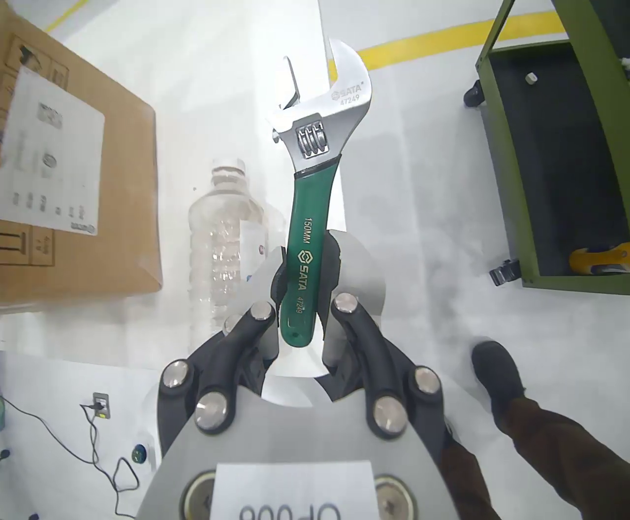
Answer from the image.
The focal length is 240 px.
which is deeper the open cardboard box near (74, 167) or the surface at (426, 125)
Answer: the surface at (426, 125)
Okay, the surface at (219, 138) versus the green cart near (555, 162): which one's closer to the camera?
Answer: the surface at (219, 138)
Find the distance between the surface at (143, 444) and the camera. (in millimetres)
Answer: 584 mm
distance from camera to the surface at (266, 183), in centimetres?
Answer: 24.7 cm
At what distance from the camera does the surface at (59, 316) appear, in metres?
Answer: 0.321 m
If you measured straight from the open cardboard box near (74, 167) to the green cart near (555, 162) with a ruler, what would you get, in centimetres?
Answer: 97.3 cm
